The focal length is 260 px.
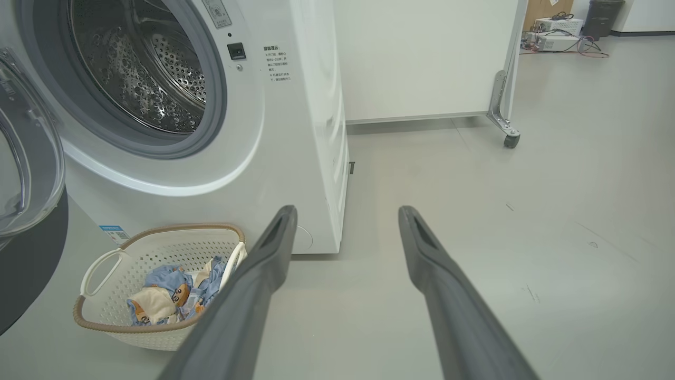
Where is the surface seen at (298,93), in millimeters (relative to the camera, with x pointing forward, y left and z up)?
(380, 55, 167)

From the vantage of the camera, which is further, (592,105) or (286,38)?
(592,105)

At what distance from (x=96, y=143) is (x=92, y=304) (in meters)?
0.304

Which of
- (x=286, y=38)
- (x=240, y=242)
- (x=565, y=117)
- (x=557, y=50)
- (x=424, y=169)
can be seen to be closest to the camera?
(x=286, y=38)

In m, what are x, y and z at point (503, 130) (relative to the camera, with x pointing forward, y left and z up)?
(0.917, -0.600, 0.278)

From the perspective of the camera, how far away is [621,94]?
3.891 ft

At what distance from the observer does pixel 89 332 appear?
55.5 centimetres

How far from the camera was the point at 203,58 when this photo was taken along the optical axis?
0.374 meters

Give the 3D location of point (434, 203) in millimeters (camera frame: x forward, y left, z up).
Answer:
(741, -280, 11)

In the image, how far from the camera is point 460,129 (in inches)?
42.36

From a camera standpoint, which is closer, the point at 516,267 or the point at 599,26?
the point at 516,267

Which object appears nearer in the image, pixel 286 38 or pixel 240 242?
pixel 286 38

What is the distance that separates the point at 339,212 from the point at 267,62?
371mm

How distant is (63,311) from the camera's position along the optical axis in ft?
1.992

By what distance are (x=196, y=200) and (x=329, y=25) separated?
0.487m

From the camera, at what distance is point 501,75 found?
925mm

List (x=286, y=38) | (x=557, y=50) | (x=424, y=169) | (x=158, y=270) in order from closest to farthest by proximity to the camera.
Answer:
(x=286, y=38)
(x=158, y=270)
(x=424, y=169)
(x=557, y=50)

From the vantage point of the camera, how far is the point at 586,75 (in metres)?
1.422

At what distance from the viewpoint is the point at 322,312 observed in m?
0.532

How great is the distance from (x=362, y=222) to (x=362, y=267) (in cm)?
15.0

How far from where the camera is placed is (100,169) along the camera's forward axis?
20.04 inches

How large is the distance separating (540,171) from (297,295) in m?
0.818

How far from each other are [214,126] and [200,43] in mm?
123
